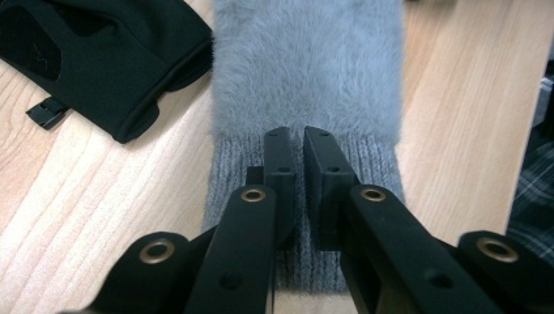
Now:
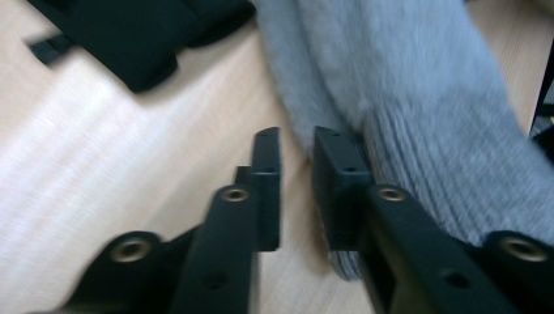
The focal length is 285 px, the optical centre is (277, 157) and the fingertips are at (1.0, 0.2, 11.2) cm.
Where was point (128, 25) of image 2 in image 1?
[106, 83]
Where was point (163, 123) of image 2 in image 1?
[149, 166]
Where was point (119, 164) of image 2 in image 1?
[114, 209]
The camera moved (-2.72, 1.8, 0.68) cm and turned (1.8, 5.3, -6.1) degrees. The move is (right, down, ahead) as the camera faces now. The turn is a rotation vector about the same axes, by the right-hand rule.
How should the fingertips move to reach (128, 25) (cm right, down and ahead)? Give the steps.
In image 1: (106, 83)
Lens distortion: small
Corrected for the turn = (106, 83) rotated by (-1.8, -5.3, 6.1) degrees = (79, 68)
Shift in x = 79 − 128 = -49 px
Pixels from centre = 79 − 277 = -198 px
Depth = (focal length × move right − pixels from centre × move ahead) ÷ shift = (285 × (-2.72) − (-198) × 0.68) ÷ (-49) = (-775.2 − (-134.64)) ÷ (-49) = -640.56 ÷ (-49) = 13.1 cm
Right of the camera = (x − centre x) × depth ÷ focal length = (128 − 277) × 13.1 ÷ 285 = -6.8 cm
Down from the camera = (y − centre y) × depth ÷ focal length = (25 − 157) × 13.1 ÷ 285 = -6.1 cm
From the fingertips = (right, down, depth) − fingertips = (-6.8, -6.1, 13.1) − (1.0, 0.2, 11.2) = (-7.8, -6.3, 1.9) cm
Would closing now pinch that exact spot? no
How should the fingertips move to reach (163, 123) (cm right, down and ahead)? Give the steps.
In image 1: (149, 166)
Lens distortion: small
Corrected for the turn = (149, 166) rotated by (-1.8, -5.3, 6.1) degrees = (115, 160)
Shift in x = 115 − 163 = -48 px
Pixels from centre = 115 − 277 = -162 px
Depth = (focal length × move right − pixels from centre × move ahead) ÷ shift = (285 × (-2.72) − (-162) × 0.68) ÷ (-48) = (-775.2 − (-110.16)) ÷ (-48) = -665.04 ÷ (-48) = 13.9 cm
Right of the camera = (x − centre x) × depth ÷ focal length = (163 − 277) × 13.9 ÷ 285 = -5.6 cm
Down from the camera = (y − centre y) × depth ÷ focal length = (123 − 157) × 13.9 ÷ 285 = -1.7 cm
From the fingertips = (right, down, depth) − fingertips = (-5.6, -1.7, 13.9) − (1.0, 0.2, 11.2) = (-6.6, -1.9, 2.7) cm
Would closing now pinch that exact spot? no
